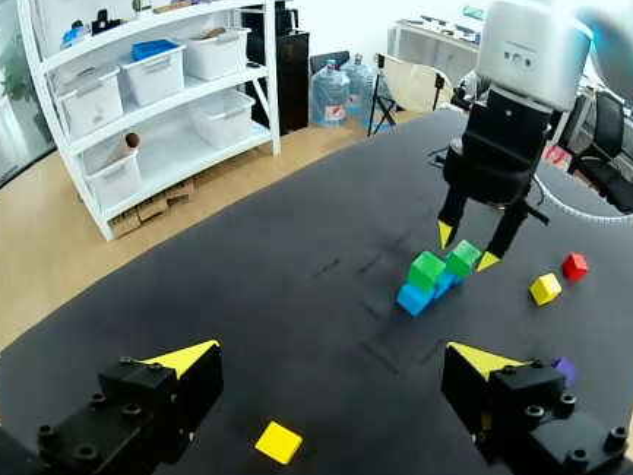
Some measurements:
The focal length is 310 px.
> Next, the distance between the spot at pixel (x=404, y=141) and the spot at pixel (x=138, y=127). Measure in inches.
about 64.2 inches
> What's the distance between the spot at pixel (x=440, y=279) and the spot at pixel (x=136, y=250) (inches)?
about 56.2 inches
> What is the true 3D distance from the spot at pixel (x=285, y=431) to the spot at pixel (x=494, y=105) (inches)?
about 13.0 inches
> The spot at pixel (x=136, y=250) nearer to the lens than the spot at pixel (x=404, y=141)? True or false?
false
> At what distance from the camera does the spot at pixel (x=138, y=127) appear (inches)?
about 60.7 inches
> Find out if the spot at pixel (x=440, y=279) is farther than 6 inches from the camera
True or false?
true
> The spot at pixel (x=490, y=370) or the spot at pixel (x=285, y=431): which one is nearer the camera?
the spot at pixel (x=490, y=370)
